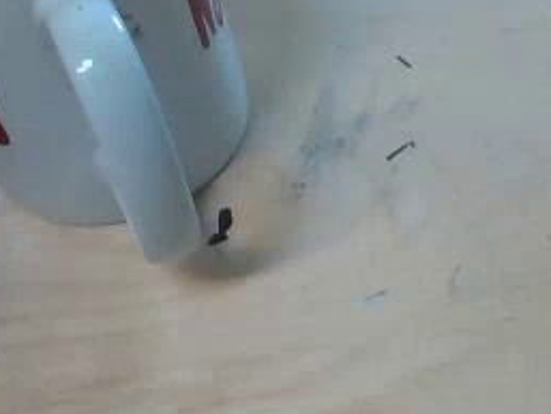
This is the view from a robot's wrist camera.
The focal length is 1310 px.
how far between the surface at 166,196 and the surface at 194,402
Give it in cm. They're about 5.6 centimeters apart.
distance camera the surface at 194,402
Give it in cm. 34.0 centimeters from the camera.
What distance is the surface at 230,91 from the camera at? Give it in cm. I'd estimate 38.3 centimeters.
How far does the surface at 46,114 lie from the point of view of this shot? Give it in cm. I'd estimate 35.0 centimeters.
